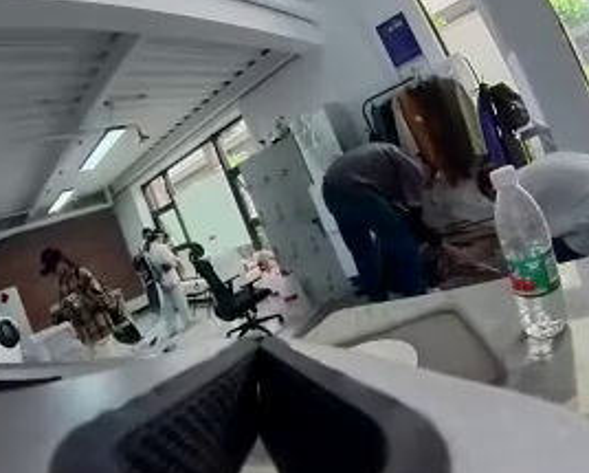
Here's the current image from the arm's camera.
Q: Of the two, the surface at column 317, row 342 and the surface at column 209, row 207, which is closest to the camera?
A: the surface at column 317, row 342
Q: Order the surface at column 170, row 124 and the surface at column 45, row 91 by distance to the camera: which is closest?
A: the surface at column 45, row 91
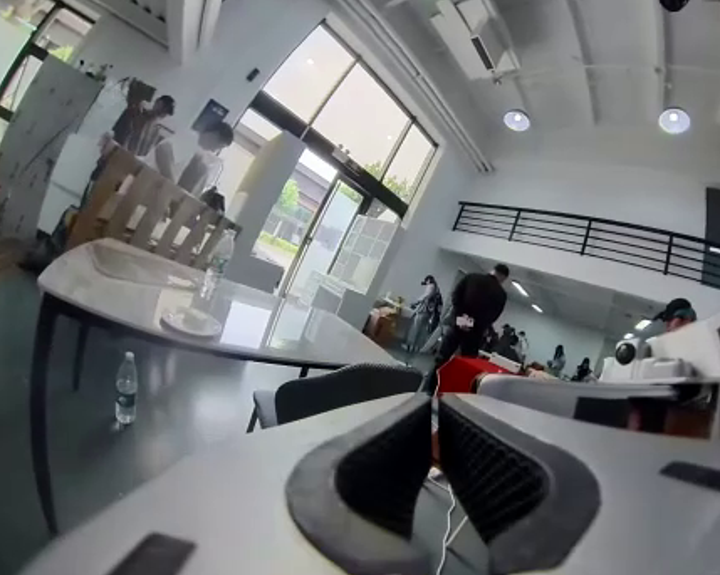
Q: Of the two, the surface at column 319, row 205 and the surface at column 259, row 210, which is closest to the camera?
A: the surface at column 259, row 210
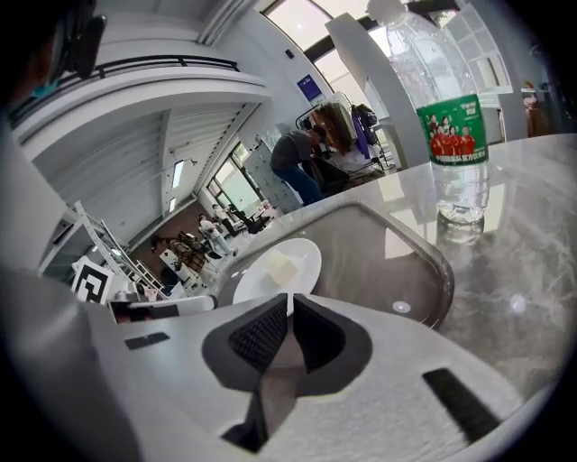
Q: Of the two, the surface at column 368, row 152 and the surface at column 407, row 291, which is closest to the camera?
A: the surface at column 407, row 291
